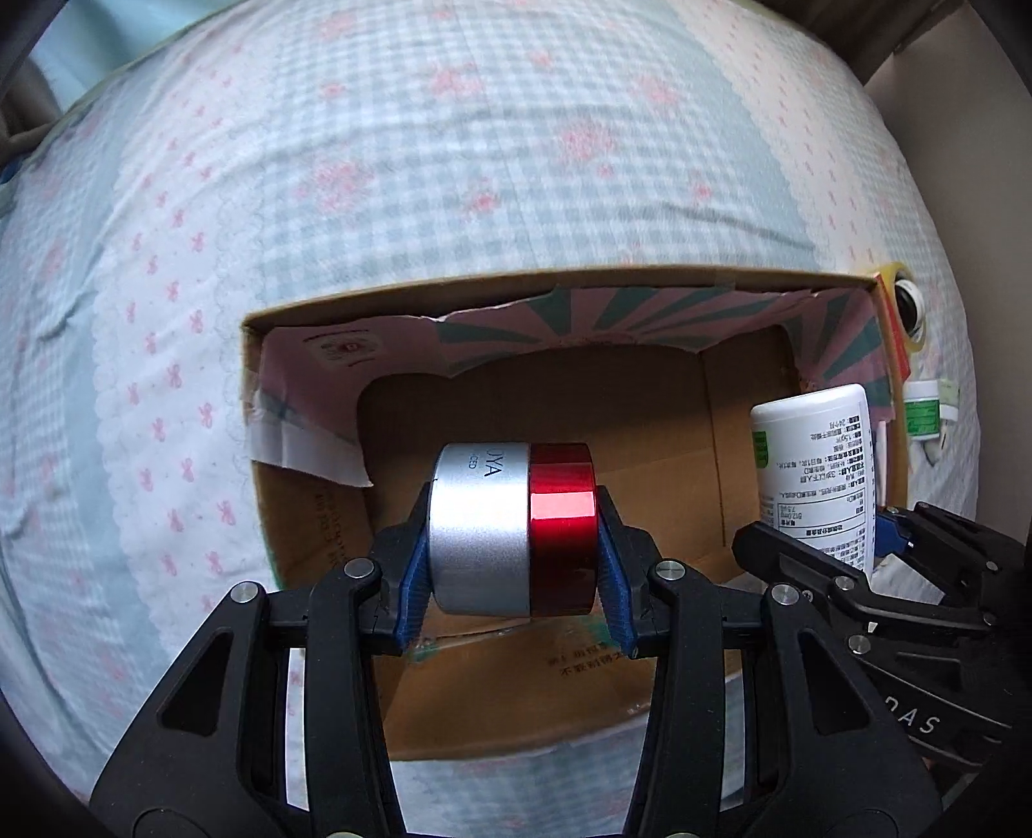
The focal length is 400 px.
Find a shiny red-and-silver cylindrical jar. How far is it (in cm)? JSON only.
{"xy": [514, 513], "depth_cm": 9.4}
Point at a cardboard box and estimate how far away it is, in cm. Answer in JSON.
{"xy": [661, 417], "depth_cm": 22.2}
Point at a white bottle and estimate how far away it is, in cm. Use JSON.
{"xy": [825, 487], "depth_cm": 11.5}
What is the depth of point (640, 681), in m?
0.126
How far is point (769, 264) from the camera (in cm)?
24.7
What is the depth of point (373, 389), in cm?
19.4
